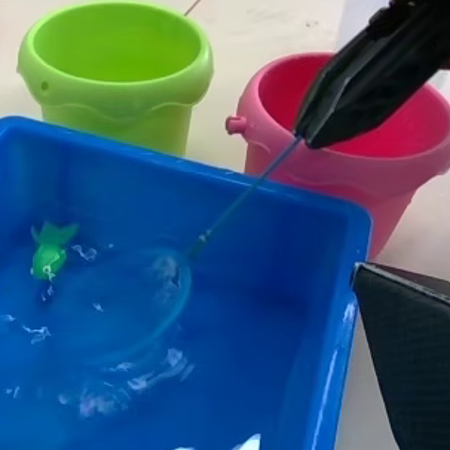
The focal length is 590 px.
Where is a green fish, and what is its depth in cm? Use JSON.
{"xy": [54, 239], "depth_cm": 32.1}
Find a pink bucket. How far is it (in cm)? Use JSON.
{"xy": [380, 180], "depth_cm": 27.0}
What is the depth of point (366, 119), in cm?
23.6
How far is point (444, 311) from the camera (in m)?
0.072
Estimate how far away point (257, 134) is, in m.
0.285
